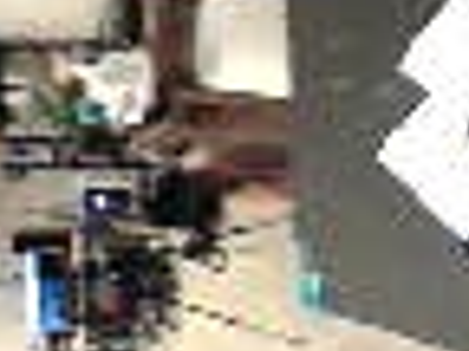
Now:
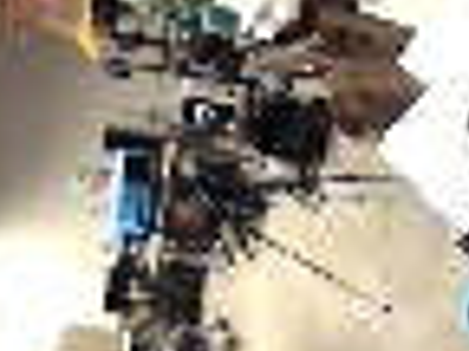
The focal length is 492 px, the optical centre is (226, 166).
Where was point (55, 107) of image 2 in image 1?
out of view
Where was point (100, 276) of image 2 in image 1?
out of view
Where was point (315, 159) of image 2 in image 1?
[213, 223]
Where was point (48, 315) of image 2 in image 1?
out of view
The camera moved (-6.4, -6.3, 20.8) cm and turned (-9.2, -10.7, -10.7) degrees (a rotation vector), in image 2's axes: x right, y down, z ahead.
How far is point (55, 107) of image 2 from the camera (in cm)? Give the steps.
Same point in image 1: out of view, so can't triangulate
Depth by eye ≈ 601.0 cm
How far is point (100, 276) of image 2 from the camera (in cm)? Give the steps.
Same point in image 1: out of view, so can't triangulate
Depth by eye ≈ 592.6 cm
